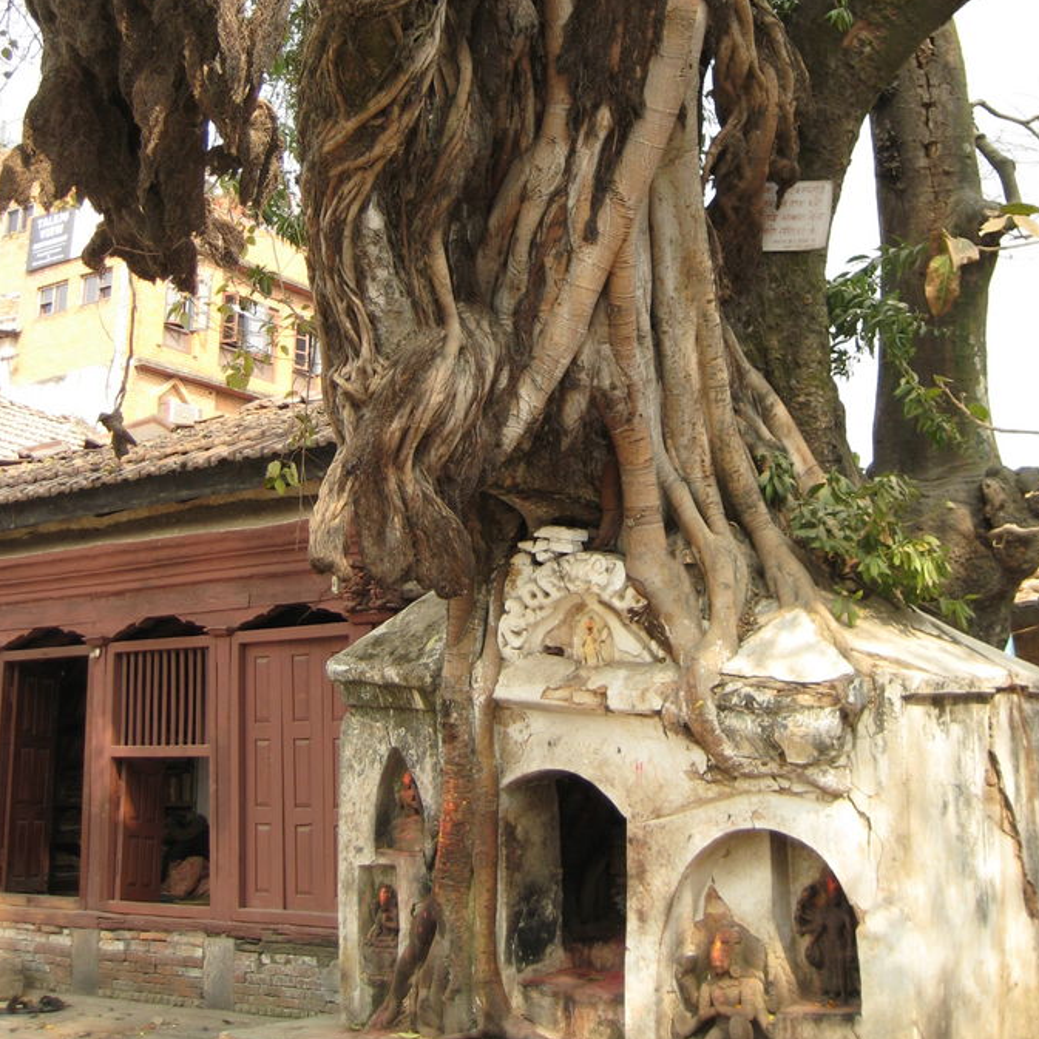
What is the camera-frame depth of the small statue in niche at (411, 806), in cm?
694.9
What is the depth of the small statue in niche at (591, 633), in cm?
635.5
